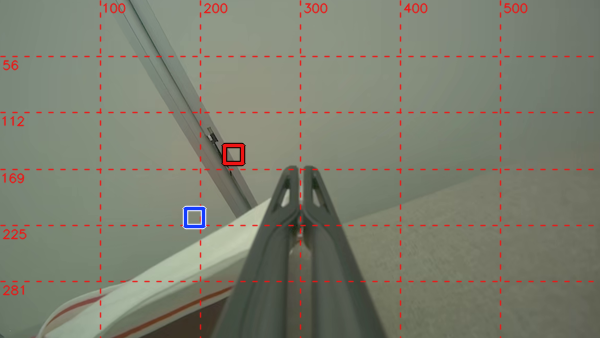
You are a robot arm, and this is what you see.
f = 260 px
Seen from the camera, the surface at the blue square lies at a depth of 61.8 centimeters.
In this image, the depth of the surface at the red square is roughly 56.3 centimeters.
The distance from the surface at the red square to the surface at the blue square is 19.1 centimeters.
